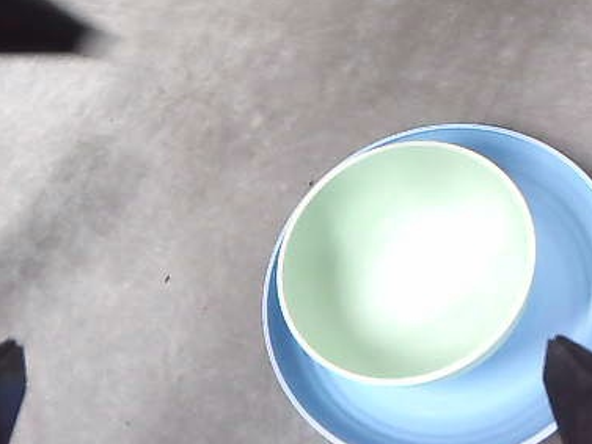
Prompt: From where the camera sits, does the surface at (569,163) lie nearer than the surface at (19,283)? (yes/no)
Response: yes

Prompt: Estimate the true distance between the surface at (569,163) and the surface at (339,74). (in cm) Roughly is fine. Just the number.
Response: 19

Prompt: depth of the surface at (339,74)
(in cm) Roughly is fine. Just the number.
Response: 51

